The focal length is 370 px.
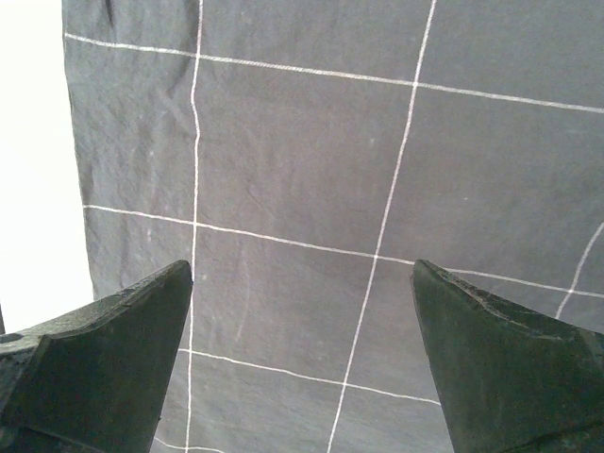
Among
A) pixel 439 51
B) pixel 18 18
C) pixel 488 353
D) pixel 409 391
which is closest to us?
pixel 488 353

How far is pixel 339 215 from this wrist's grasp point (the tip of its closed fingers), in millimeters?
50

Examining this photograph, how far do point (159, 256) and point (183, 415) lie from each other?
12.3 cm

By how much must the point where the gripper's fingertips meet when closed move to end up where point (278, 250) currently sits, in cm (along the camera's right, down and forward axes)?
(-1.2, -0.4, 5.2)

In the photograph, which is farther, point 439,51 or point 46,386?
point 439,51

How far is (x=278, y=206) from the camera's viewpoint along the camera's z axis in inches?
7.60

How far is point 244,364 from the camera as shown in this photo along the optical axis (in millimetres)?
233

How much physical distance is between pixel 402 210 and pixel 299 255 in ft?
0.194

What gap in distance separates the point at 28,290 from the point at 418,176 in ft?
0.825

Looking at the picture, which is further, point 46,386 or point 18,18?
point 18,18

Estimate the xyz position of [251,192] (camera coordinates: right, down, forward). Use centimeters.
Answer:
(-2.8, -1.8, 19.3)

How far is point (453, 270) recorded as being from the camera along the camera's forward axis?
0.625 ft

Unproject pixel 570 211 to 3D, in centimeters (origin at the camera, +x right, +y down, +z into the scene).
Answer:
(12.5, -0.7, 17.1)

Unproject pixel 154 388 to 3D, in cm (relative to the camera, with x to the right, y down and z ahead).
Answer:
(-4.6, 4.9, 11.2)

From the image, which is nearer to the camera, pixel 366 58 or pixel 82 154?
pixel 366 58

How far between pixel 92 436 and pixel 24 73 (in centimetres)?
19.2

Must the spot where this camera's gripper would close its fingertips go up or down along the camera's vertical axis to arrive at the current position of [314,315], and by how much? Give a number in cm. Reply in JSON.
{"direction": "down", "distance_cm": 3.5}

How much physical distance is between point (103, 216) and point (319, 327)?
0.141 m

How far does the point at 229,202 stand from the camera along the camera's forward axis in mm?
197

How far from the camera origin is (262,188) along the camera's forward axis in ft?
0.627

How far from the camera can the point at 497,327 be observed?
85 mm

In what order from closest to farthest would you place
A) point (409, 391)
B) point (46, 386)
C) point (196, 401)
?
point (46, 386), point (409, 391), point (196, 401)

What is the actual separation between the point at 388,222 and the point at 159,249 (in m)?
0.130

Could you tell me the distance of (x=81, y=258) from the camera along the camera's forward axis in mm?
223

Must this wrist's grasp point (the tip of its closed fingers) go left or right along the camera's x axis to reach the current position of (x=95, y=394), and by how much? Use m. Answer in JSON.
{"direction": "left", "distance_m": 0.044}

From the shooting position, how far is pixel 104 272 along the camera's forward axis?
8.83 inches

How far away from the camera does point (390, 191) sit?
182 millimetres
